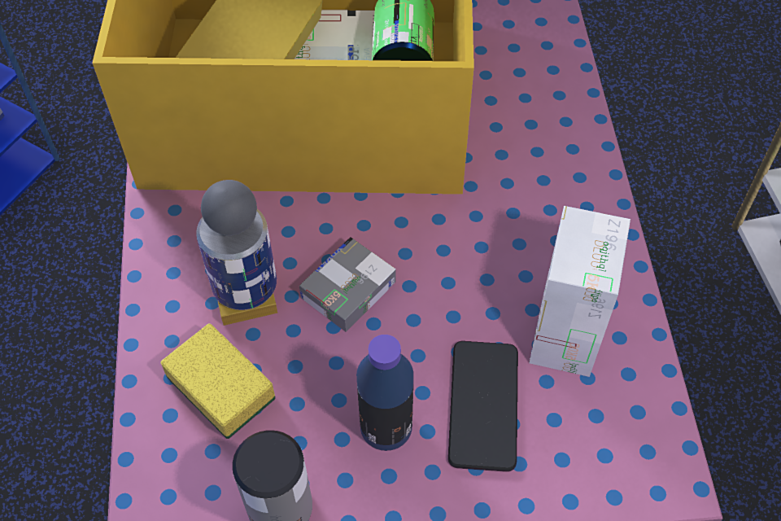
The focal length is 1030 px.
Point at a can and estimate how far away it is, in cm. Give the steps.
Pixel: (403, 31)
Edge pixels: (373, 30), (433, 30)
Span in pixels = 433 - 373 = 60 px
True span: about 7.1 cm
Depth = focal length * true span / span in pixels = 1030 * 7.1 / 60 = 121.9 cm
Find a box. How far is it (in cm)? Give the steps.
Pixel: (580, 290)
Edge pixels: (545, 283), (616, 299)
Span in pixels = sqrt((616 - 545)^2 + (299 - 283)^2) = 73 px
True span: about 6.8 cm
Depth = focal length * true span / span in pixels = 1030 * 6.8 / 73 = 95.9 cm
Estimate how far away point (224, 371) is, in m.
1.086
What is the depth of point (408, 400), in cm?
99.8
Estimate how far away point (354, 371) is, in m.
1.124
